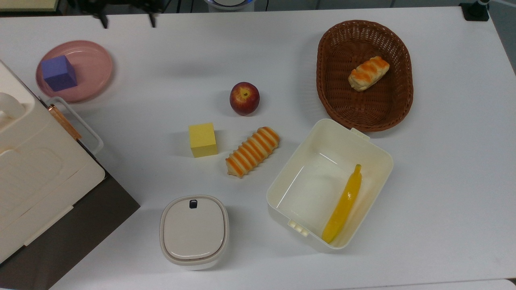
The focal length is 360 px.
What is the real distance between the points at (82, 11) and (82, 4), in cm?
1.9
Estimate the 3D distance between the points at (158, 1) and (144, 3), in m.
0.028
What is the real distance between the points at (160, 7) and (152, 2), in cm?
2.5
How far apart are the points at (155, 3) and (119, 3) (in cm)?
6.2
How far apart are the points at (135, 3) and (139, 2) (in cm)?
0.7
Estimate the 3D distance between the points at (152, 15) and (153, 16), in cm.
0.5
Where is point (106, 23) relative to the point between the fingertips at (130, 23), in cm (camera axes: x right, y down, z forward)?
-4.2, 0.5, -1.3
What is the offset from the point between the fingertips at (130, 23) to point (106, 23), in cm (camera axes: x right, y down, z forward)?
-4.2, 0.3, -1.3
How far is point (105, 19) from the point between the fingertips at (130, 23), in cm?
4.5
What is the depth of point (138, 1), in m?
0.631
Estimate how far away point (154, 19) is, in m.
0.685
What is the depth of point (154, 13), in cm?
67.0
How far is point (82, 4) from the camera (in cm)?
63.2
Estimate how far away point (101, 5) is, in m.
0.630
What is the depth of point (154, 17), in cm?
68.0
